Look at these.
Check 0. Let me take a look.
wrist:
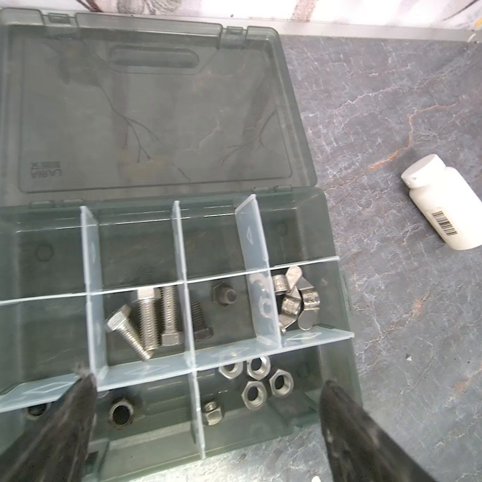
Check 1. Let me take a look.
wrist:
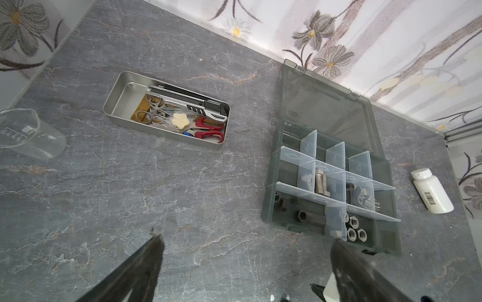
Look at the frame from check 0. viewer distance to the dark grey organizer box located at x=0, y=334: 21.5 cm
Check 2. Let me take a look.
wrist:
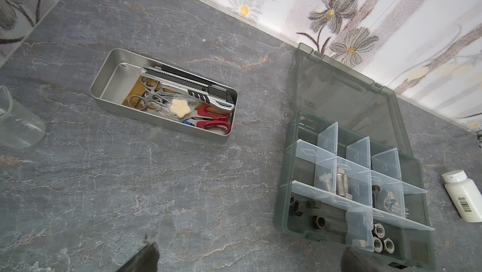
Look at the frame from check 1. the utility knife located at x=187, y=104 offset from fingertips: Left 10.6 cm; up 1.7 cm; forward 25.1 cm
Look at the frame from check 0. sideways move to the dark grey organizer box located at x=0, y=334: Left 16.4 cm
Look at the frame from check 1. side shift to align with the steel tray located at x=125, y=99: Left 21.2 cm
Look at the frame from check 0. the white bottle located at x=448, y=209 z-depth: 30.2 cm
